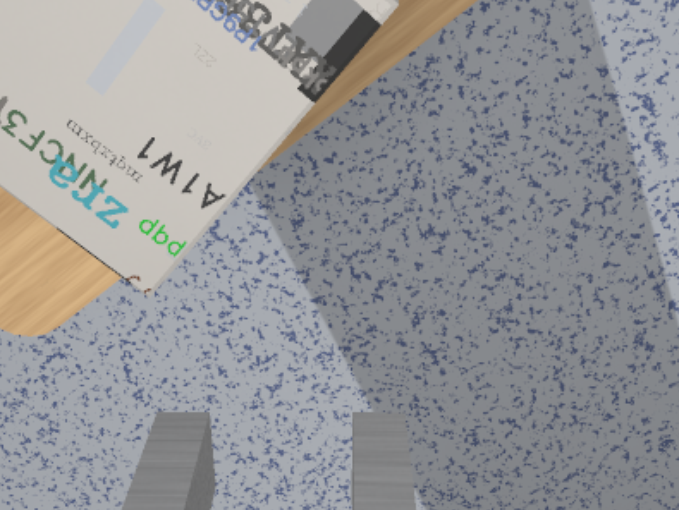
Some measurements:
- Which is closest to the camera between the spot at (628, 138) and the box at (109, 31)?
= box at (109, 31)
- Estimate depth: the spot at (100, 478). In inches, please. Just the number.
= 10.5
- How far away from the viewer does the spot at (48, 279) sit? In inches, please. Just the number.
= 9.4
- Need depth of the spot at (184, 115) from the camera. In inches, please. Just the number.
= 4.8
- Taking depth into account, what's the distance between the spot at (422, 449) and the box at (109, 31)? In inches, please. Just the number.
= 7.1
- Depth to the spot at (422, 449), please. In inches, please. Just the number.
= 10.0
